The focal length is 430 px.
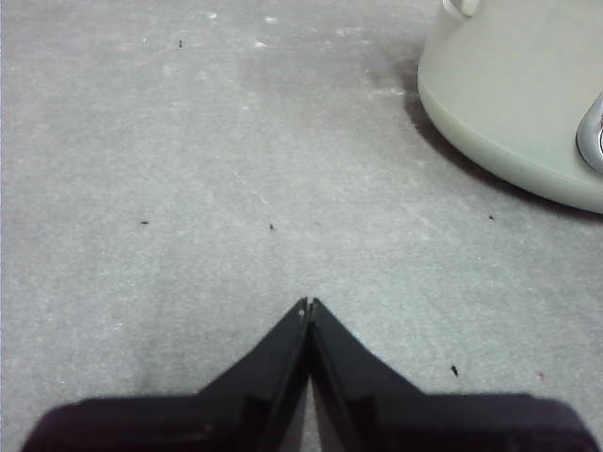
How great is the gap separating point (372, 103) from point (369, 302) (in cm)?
21.5

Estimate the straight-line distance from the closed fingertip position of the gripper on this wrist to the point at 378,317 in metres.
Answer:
0.095

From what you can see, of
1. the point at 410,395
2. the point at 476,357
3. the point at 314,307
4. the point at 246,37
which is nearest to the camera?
the point at 410,395

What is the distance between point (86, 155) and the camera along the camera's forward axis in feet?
0.923

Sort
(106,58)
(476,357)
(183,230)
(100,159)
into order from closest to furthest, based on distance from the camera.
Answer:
(476,357) → (183,230) → (100,159) → (106,58)

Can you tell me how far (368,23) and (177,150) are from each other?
331 millimetres

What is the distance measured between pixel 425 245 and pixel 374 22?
0.365 meters

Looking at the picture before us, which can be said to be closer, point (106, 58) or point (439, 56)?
point (439, 56)

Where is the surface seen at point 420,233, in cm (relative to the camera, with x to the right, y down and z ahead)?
(7.0, 0.4, 26.8)

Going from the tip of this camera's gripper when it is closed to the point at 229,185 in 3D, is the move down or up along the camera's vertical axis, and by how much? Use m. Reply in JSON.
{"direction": "up", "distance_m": 0.054}

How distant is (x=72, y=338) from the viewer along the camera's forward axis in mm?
192

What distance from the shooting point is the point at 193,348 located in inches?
7.68

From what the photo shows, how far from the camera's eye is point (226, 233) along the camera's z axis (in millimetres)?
248

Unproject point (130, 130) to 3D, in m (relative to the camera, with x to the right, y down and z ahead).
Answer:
(-0.127, -0.069, 0.306)

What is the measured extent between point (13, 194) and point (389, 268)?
22.2 centimetres

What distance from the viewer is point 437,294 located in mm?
235

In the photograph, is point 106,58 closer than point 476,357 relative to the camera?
No

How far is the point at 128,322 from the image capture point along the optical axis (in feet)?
0.658

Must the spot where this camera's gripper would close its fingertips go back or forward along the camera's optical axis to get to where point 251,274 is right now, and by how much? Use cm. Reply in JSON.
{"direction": "forward", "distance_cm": 9.6}

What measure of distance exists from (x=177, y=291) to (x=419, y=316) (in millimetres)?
125

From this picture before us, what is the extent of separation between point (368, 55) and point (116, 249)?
1.103 ft

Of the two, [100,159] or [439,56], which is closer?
[100,159]

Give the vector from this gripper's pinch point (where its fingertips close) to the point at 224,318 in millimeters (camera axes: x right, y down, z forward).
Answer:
(-41, 18, 75)

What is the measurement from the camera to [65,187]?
25.8cm

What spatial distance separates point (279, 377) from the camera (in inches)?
3.31

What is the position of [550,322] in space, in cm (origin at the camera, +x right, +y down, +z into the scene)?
(12.9, 5.1, 23.0)

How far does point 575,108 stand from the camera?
0.244 m
